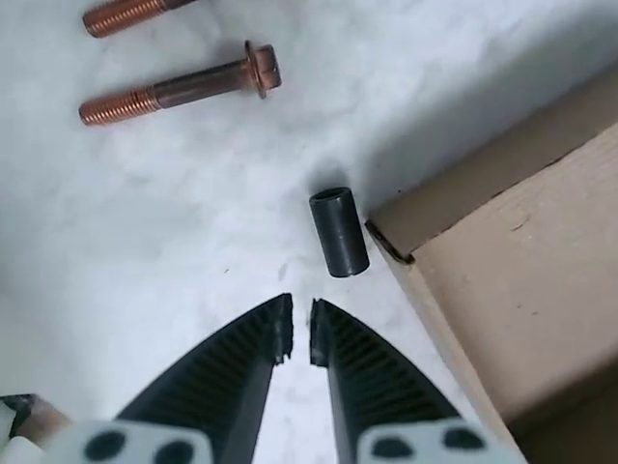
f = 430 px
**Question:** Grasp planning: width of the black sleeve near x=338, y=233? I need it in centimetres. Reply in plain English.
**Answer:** To fit around the black sleeve near x=338, y=233, the fingers should spread 1.7 cm.

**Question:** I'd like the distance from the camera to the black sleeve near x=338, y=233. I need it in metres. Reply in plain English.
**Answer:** From the lens, the black sleeve near x=338, y=233 is about 0.170 m away.

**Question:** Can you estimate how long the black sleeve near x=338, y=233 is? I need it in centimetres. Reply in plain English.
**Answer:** The longest side of the black sleeve near x=338, y=233 is approximately 3.6 cm.

